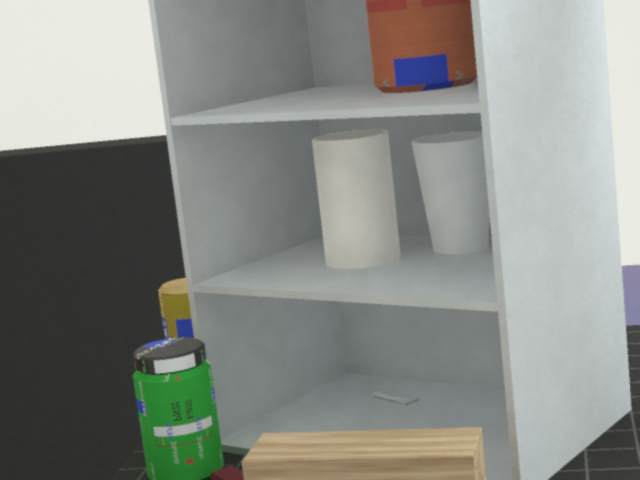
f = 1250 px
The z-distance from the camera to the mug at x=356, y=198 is 107.1 centimetres.
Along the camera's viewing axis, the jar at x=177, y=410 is 102.6 centimetres out.
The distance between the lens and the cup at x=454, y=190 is 107.7 centimetres.
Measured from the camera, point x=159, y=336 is 283.4 centimetres away.
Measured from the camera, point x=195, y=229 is 109.5 centimetres away.
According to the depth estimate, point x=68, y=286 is 284.7 centimetres from the camera.
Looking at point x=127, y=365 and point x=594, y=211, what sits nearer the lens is point x=594, y=211.
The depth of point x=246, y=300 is 115.3 centimetres.
